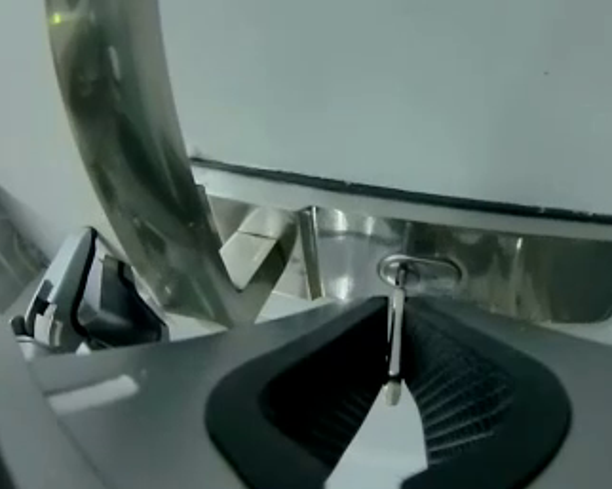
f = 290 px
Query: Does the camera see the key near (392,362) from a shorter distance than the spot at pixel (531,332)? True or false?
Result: false
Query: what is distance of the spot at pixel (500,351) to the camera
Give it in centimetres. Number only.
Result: 6.4
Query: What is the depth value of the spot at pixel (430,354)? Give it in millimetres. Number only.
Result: 91
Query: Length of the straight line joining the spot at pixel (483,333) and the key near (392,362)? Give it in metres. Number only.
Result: 0.044
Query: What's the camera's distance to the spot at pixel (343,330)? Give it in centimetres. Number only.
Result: 9.3
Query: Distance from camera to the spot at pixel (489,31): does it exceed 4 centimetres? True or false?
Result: true
